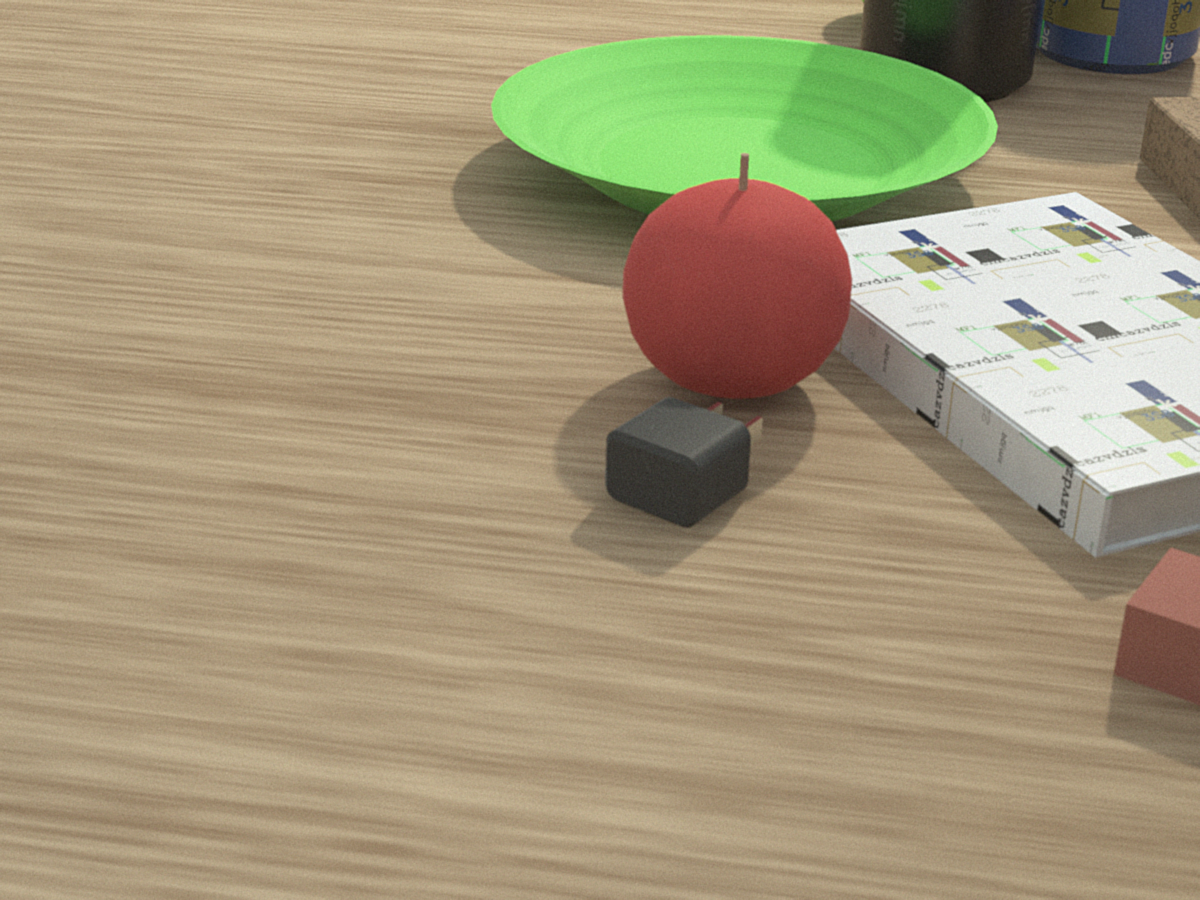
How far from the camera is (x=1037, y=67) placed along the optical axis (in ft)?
2.701

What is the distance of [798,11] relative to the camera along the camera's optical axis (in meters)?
0.893

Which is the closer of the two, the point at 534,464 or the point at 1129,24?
the point at 534,464

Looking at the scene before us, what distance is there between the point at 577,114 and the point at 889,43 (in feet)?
0.465

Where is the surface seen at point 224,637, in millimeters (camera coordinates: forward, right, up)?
(431, -86, -43)

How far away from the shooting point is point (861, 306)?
55.4cm

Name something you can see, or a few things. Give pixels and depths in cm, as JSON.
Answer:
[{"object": "plate", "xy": [737, 107], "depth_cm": 74.8}, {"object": "book", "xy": [1044, 356], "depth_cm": 52.7}]

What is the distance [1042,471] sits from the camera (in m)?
0.484

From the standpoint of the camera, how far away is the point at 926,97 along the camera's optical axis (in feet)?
2.368

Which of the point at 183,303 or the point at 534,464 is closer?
the point at 534,464

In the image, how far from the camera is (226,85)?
30.67 inches

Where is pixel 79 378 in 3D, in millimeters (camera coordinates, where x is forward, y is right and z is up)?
(544, -150, 21)

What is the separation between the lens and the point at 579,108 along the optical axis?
0.725m

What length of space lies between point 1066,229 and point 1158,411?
4.98 inches

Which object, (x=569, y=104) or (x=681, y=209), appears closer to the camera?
(x=681, y=209)

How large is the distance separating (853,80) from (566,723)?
411mm

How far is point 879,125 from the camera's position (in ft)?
2.376

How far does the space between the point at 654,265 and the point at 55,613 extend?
0.600 feet
